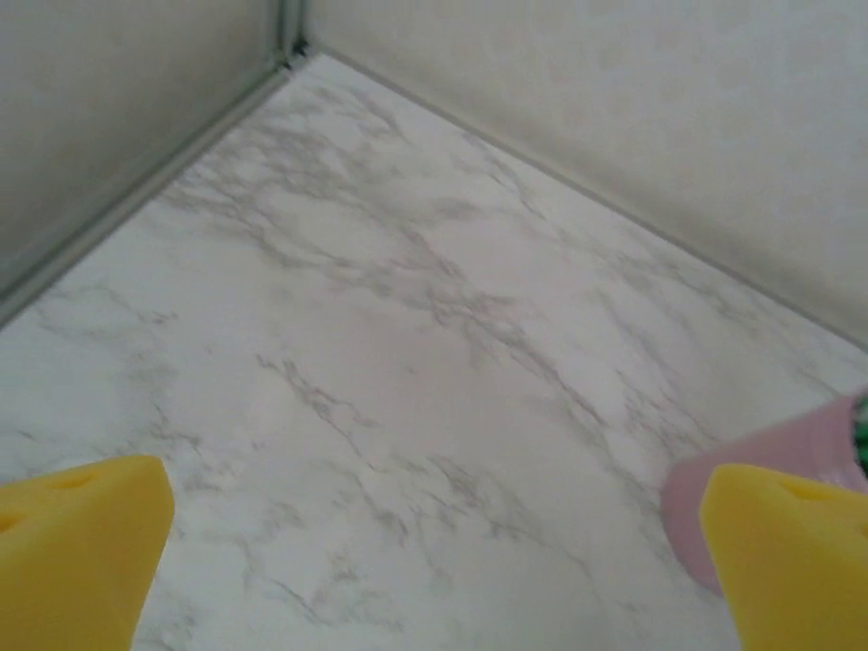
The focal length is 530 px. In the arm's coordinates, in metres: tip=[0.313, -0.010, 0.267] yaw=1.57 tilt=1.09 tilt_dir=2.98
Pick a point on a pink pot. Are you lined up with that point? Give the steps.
Pink pot: at (809, 446)
Spot straight below the gripper: (308, 597)
Error right in the image: about 0.252 m
Error up in the image: about 0.075 m
Image right, in the arm's axes = (cos(yaw), sin(yaw)) = (cos(1.57), sin(1.57)) = (0.001, 1.000)
Image up, in the arm's axes = (-sin(yaw), cos(yaw)) = (-1.000, 0.001)
Move = error right * image right + error up * image up = 0.252 * (0.001, 1.000) + 0.075 * (-1.000, 0.001) = (-0.075, 0.252) m
Goal = tip + move = (0.313, -0.010) + (-0.075, 0.252) = (0.238, 0.242) m
Length of the move = sqrt((-0.075)^2 + 0.252^2) = 0.263 m
Lined up (within 0.02 m)? 0.263 >= 0.02, so no
